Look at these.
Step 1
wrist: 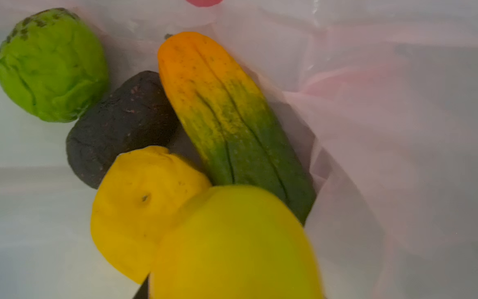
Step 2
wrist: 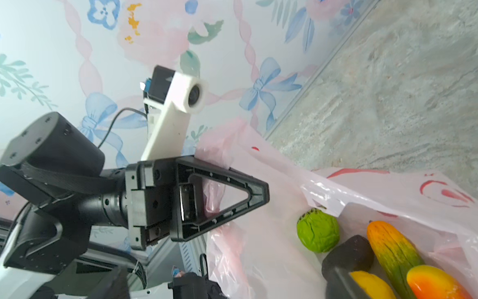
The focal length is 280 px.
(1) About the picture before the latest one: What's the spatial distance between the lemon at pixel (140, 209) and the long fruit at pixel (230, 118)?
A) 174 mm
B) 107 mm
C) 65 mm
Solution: C) 65 mm
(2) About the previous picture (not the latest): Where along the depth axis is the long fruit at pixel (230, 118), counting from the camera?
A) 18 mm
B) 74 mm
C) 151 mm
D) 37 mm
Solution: C) 151 mm
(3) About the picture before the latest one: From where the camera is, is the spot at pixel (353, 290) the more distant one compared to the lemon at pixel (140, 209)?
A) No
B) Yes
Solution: B) Yes
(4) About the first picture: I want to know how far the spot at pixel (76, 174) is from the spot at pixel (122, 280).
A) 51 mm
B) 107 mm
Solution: B) 107 mm
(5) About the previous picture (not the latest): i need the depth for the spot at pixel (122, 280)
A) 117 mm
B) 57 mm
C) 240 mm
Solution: C) 240 mm
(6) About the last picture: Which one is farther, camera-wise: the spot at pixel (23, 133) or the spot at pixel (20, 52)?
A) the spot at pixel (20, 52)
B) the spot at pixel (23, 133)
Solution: A) the spot at pixel (20, 52)
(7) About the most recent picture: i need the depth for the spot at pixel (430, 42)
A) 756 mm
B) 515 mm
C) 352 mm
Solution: B) 515 mm
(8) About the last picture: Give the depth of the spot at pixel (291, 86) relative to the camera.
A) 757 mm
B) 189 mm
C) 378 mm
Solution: A) 757 mm
